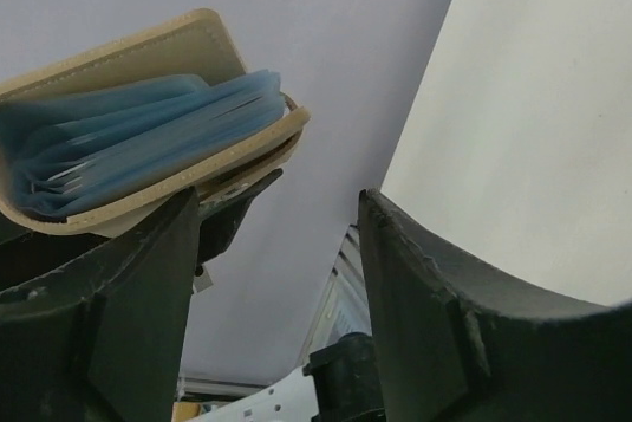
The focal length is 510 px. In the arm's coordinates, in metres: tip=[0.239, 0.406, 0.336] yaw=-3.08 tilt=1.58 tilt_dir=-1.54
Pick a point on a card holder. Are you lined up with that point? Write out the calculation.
Card holder: at (186, 46)
Where the gripper would land, going straight down: right of the image
Error right in the image ~ 0.038 m (as if seen from straight overhead; perspective puts the point's pixel left of the landing spot)
Error up in the image ~ 0.008 m
Image right, in the arm's axes = (cos(yaw), sin(yaw)) = (cos(-3.08), sin(-3.08)) = (-0.998, -0.062)
Image up, in the arm's axes = (-sin(yaw), cos(yaw)) = (0.062, -0.998)
Move = error right * image right + error up * image up = 0.038 * (-0.998, -0.062) + 0.008 * (0.062, -0.998) = (-0.037, -0.010) m
Goal = tip + move = (0.239, 0.406) + (-0.037, -0.010) = (0.202, 0.396) m
Length of the move = sqrt((-0.037)**2 + (-0.010)**2) = 0.038 m
Lined up (within 0.02 m)? 0.038 >= 0.02, so no
